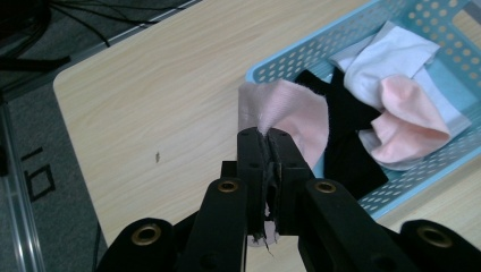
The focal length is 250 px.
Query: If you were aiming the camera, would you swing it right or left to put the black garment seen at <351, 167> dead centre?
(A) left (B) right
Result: B
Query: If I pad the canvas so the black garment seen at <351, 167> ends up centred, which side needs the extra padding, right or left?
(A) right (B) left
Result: A
